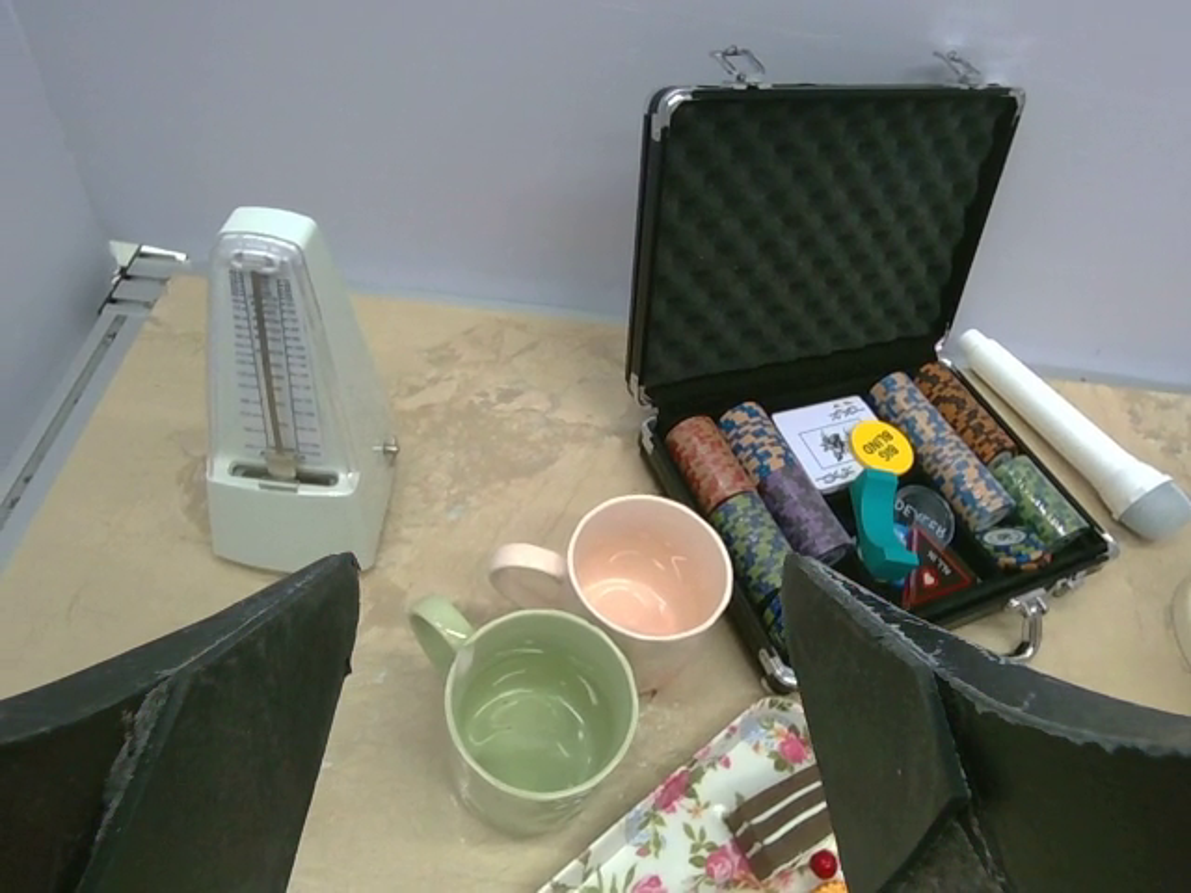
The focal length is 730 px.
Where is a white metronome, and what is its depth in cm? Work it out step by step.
Location: (304, 432)
Endpoints: (210, 389), (383, 390)
Span in pixels = √((383 - 210)² + (390 - 389)²) = 173 px
Physical span ≈ 9.6 cm
Distance = focal length · physical span / span in pixels = 730 · 9.6 / 173 = 40.5 cm
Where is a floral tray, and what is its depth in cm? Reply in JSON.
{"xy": [672, 845], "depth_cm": 37.4}
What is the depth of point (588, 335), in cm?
61.3
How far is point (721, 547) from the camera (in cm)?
39.2
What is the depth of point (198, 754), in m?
0.09
